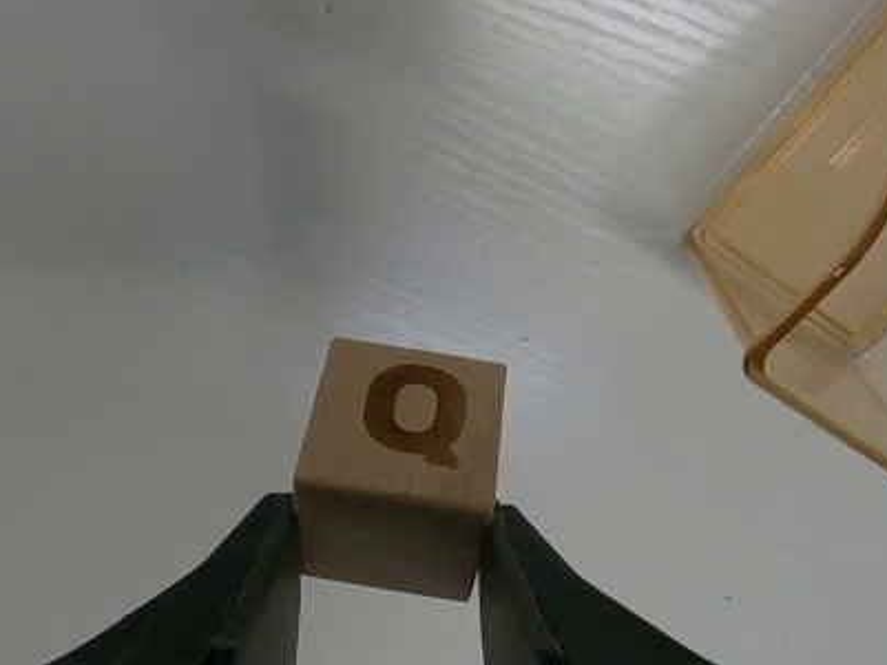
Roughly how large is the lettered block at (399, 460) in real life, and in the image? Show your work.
Real size ≈ 4.0 cm
Edges: (380, 585), (416, 352)
Size in pixels = √((416 - 380)² + (585 - 352)²) = 236 px
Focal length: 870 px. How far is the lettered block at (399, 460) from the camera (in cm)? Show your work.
Distance = focal length × real size / size in pixels = 870 × 4.0 / 236 = 14.7 cm
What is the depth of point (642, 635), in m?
0.087
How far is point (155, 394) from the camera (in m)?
0.259
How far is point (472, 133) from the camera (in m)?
0.218
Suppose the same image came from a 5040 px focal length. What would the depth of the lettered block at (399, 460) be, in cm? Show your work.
Distance = focal length × real size / size in pixels = 5040 × 4.0 / 236 = 85.4 cm
